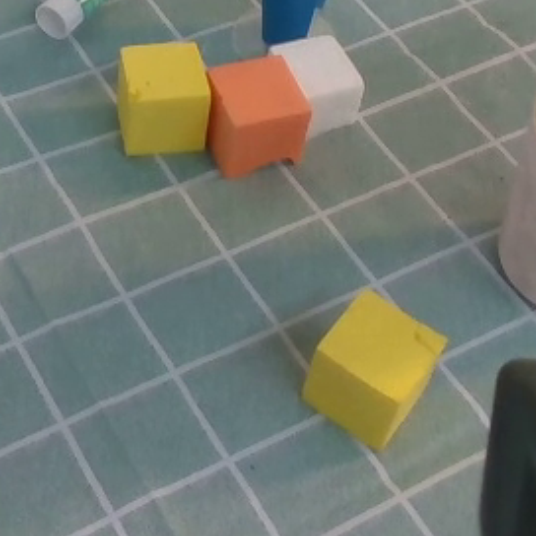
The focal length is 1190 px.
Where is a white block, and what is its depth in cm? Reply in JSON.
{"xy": [322, 69], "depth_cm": 53.4}
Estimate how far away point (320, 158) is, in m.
0.540
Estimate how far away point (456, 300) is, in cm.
49.2
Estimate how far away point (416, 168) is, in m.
0.538
